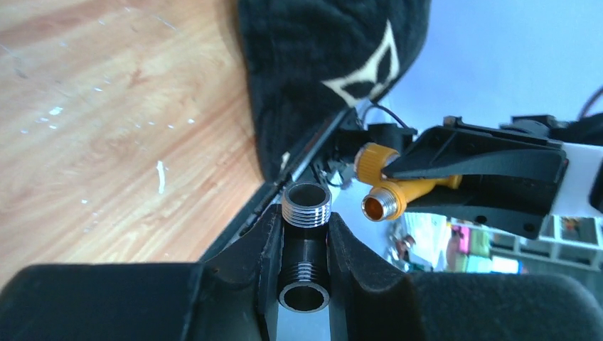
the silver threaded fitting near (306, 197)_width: 2cm
